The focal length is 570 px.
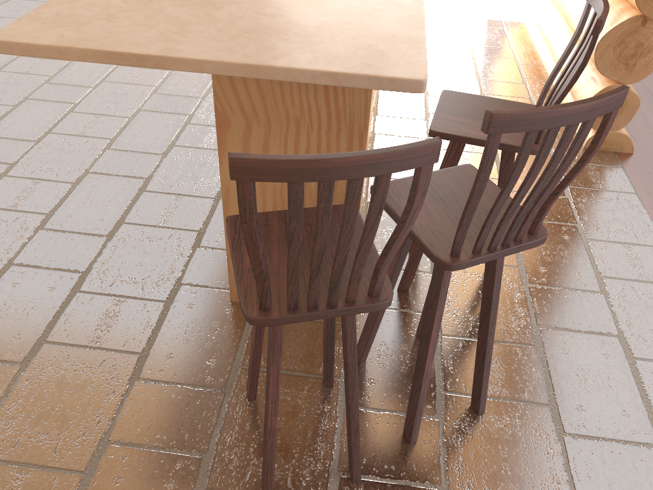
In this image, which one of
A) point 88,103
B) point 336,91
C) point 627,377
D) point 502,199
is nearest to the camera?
point 502,199

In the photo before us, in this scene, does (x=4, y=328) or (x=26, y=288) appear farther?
(x=26, y=288)

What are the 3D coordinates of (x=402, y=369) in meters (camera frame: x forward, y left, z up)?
(2.31, -0.31, -0.51)

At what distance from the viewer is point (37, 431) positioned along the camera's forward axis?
2013 mm

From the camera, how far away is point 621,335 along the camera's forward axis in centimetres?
251

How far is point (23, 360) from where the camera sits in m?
2.25

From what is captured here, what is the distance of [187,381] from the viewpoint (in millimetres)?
2211

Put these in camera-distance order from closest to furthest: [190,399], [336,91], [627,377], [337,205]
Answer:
[337,205] → [336,91] → [190,399] → [627,377]

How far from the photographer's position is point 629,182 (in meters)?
3.52

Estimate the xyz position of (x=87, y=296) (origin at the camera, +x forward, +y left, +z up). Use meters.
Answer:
(2.53, 1.07, -0.23)

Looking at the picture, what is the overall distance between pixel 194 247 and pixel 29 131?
166cm

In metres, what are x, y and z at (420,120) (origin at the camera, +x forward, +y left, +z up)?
(4.02, -0.67, 0.88)

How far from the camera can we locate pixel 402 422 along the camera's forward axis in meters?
2.12

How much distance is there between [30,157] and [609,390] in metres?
3.32

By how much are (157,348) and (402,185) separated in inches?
48.8

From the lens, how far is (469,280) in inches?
108

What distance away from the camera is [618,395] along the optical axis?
226 centimetres

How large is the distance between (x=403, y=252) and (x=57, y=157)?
8.16ft

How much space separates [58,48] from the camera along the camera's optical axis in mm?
1515

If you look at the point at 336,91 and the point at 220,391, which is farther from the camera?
the point at 220,391

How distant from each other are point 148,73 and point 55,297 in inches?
96.9

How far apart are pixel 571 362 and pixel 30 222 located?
2683 mm

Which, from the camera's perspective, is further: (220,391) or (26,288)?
(26,288)
